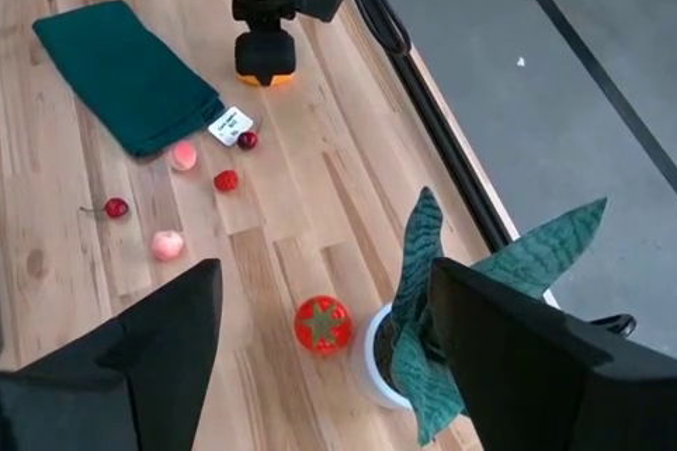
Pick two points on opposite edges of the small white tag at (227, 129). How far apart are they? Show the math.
Physical size ≈ 4.5 cm
Edge pixels: (218, 138), (244, 114)
Apparent size = √((244 - 218)² + (138 - 114)²) = 35 px
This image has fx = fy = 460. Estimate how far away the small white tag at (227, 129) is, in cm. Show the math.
Distance from the camera = focal length × physical size / apparent size = 460 × 4.5 / 35 = 59.1 cm
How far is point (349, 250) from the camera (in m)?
0.50
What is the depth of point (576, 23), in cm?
202.7
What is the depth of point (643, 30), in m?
2.04
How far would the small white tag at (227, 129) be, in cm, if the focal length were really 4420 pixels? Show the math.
Distance from the camera = focal length × physical size / apparent size = 4420 × 4.5 / 35 = 568.3 cm
